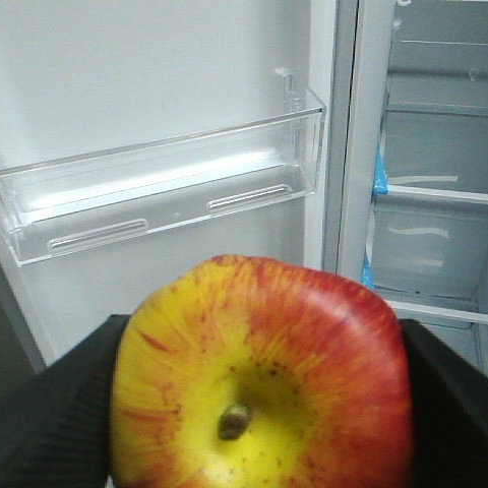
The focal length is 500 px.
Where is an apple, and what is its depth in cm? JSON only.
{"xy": [261, 371], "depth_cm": 9.9}
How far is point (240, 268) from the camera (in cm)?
10.4
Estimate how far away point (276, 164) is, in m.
0.515
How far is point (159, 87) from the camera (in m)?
0.427
